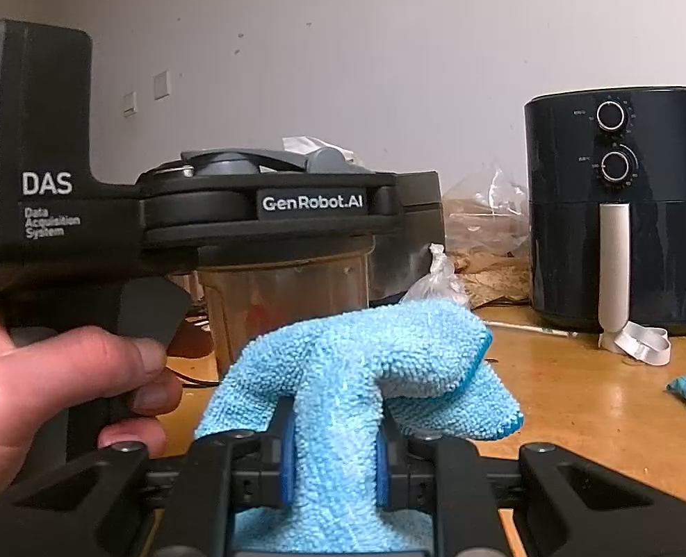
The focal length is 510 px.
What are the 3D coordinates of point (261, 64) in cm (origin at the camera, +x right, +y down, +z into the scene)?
(-22.5, -60.3, 135.4)

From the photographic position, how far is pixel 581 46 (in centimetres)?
86.5

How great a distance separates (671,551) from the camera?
5.1cm

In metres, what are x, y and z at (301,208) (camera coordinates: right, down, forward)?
(-0.013, -0.022, 0.159)

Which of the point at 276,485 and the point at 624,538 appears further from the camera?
the point at 276,485

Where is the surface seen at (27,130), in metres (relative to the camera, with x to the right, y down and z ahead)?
(-0.084, -0.040, 0.116)

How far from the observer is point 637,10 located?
0.777 meters

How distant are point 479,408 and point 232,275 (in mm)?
143

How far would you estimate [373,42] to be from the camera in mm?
1142

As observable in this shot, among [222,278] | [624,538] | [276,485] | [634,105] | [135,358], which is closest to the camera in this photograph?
[624,538]

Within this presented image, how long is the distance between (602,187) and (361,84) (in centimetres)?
79.8

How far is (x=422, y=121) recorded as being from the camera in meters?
1.106

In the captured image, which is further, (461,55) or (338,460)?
(461,55)

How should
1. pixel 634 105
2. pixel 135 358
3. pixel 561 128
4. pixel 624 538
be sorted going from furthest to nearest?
pixel 561 128
pixel 634 105
pixel 135 358
pixel 624 538

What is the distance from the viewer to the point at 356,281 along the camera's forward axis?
0.797ft

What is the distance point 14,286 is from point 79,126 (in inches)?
2.12

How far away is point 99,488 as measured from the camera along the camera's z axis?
6.7 cm

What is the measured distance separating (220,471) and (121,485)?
0.054 feet

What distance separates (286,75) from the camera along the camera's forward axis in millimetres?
1311

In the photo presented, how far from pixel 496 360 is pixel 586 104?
0.303m

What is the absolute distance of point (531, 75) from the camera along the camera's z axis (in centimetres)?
94.1

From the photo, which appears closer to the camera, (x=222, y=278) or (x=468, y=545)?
(x=468, y=545)

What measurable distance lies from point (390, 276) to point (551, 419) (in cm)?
36.7
